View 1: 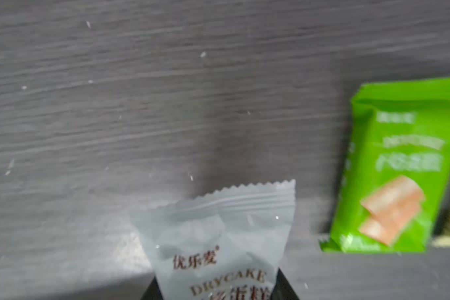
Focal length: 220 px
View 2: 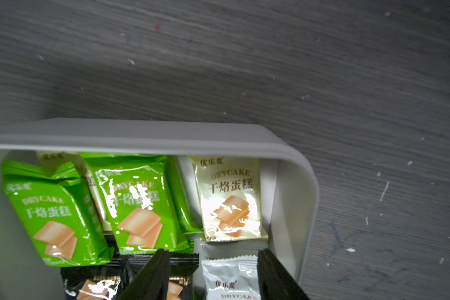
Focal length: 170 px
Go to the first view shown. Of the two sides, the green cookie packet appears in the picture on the right.
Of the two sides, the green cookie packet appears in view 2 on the left.
